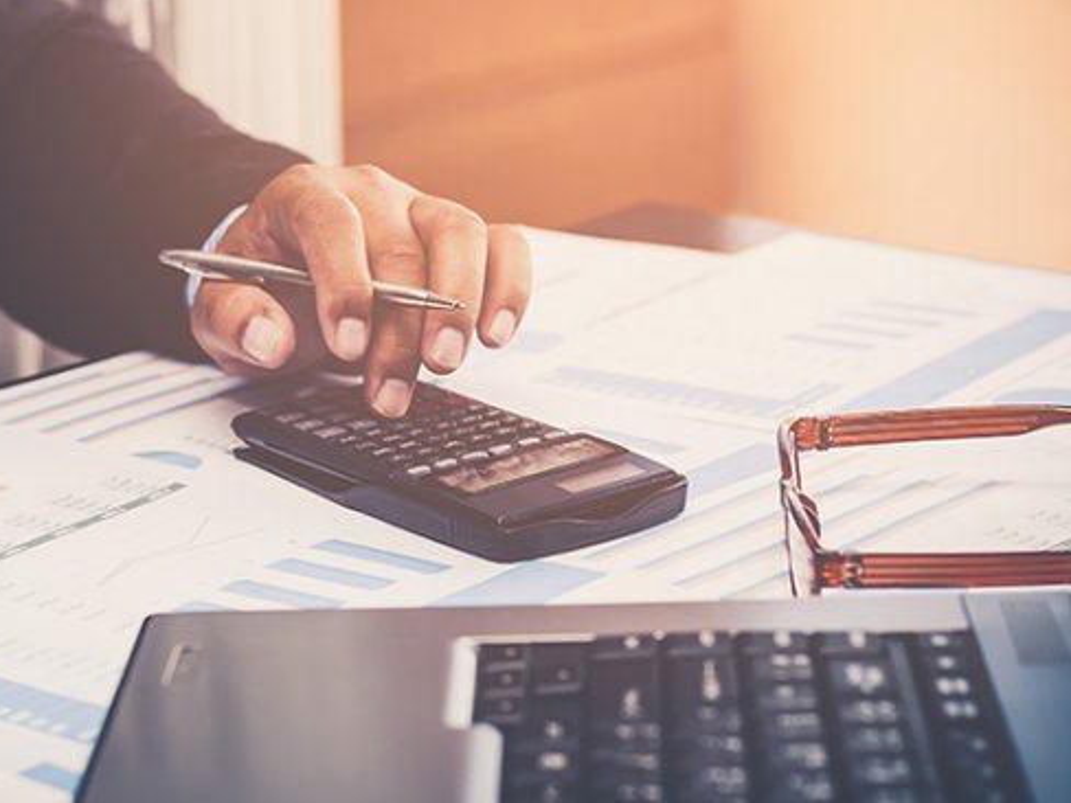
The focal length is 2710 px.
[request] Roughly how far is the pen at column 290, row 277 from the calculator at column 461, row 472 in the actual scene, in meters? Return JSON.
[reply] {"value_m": 0.132}
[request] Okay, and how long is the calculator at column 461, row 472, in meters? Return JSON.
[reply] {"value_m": 0.139}
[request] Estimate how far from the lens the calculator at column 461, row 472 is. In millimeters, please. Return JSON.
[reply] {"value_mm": 823}
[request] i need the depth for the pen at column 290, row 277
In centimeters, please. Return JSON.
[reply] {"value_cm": 92.9}
